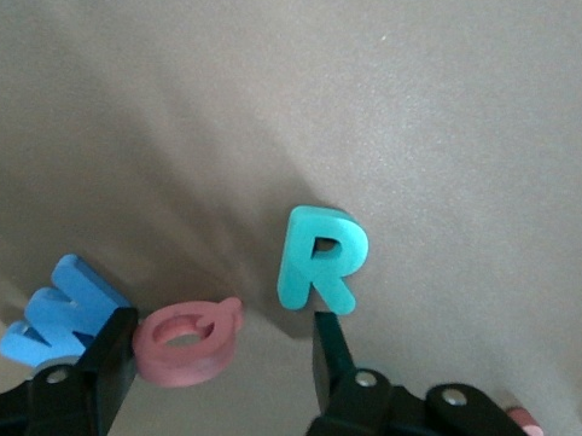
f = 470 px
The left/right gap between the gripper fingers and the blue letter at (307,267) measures 3 cm right.
